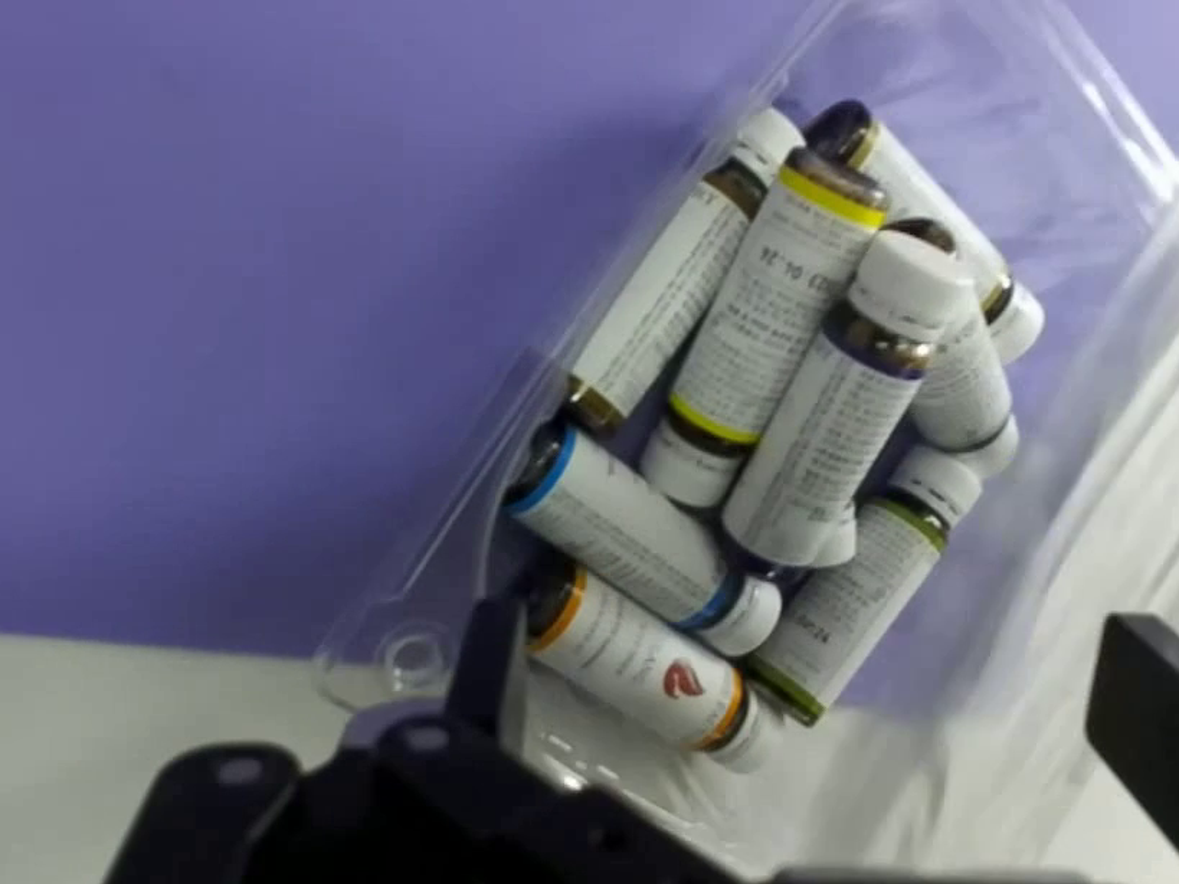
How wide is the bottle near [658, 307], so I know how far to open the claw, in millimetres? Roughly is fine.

17 millimetres

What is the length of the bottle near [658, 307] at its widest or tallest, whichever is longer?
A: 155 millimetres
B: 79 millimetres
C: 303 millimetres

B: 79 millimetres

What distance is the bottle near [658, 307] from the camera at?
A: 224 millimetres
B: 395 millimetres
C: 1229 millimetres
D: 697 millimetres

A: 224 millimetres

